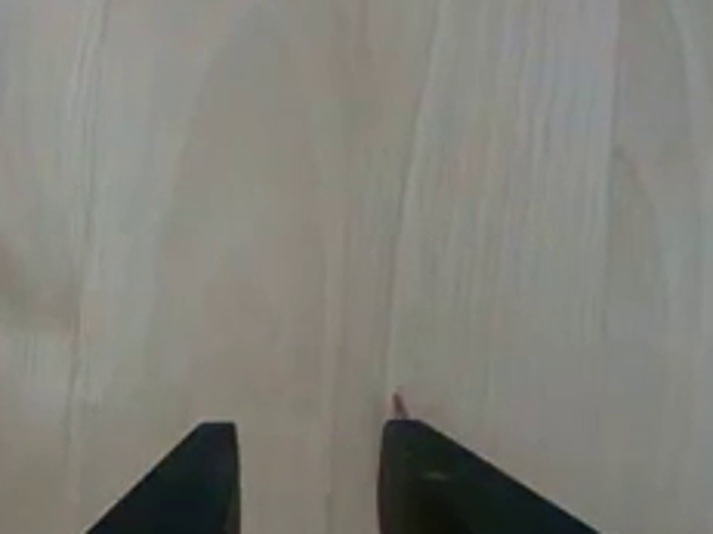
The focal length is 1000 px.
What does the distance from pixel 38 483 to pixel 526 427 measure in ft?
0.291

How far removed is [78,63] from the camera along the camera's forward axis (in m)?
0.182

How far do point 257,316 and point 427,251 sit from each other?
33 mm

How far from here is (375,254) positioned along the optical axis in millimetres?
185

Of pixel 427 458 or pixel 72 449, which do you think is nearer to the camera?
pixel 427 458

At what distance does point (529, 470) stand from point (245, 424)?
5.2 centimetres

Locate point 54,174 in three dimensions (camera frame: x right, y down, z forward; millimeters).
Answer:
(-56, -17, 179)

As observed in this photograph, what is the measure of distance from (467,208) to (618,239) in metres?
0.028

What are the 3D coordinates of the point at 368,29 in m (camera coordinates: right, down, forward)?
(0.001, -0.044, 0.190)

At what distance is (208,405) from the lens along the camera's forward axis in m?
0.179

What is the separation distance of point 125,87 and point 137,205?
0.073ft

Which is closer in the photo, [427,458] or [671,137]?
[427,458]

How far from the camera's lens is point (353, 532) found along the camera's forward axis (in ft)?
0.589

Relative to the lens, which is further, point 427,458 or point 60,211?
point 60,211

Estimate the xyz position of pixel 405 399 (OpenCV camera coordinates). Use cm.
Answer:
(0.8, 2.4, 18.3)

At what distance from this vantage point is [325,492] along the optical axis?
0.589ft

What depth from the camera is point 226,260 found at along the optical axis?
18.2cm

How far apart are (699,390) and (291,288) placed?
7.6 cm

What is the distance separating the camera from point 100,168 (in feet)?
0.592

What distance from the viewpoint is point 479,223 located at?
0.618 ft

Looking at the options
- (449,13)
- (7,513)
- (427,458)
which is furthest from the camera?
(449,13)

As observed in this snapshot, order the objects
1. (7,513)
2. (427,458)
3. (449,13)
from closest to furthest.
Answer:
(427,458)
(7,513)
(449,13)

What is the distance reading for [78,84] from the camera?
0.182m
